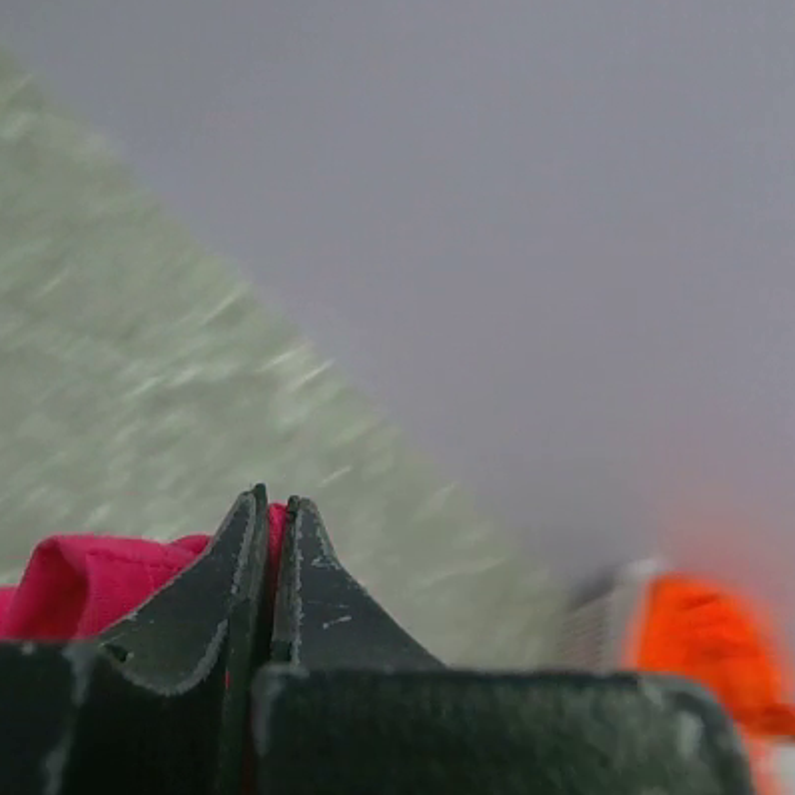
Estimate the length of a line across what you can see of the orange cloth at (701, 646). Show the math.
True size ≈ 18.7 cm
Endpoints: (649, 592), (793, 742)
Apparent size = √((793 − 649)² + (742 − 592)²) = 208 px
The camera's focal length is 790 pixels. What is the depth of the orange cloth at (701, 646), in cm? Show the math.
Depth = focal length × true size / apparent size = 790 × 18.7 / 208 = 71.0 cm
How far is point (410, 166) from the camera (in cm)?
55.2
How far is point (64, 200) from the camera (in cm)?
57.6
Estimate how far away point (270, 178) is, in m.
0.596
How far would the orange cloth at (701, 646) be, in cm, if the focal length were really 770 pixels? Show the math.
Depth = focal length × true size / apparent size = 770 × 18.7 / 208 = 69.2 cm
